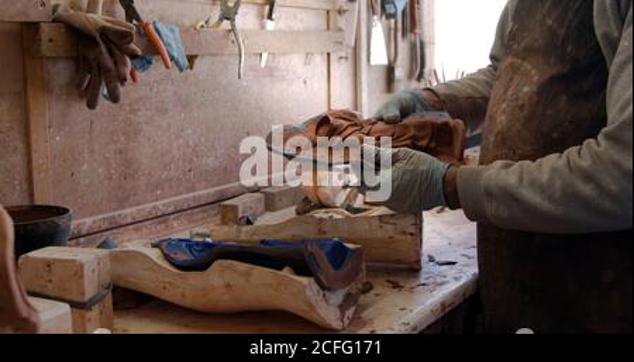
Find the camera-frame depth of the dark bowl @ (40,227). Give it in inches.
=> 97.2 inches, roughly.
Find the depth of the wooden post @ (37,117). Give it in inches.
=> 109.9 inches, roughly.
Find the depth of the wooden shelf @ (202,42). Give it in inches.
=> 122.7 inches, roughly.
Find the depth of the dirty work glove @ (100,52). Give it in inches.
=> 108.3 inches, roughly.
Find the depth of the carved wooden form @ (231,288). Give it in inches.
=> 91.7 inches, roughly.
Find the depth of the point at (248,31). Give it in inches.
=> 130.0 inches, roughly.
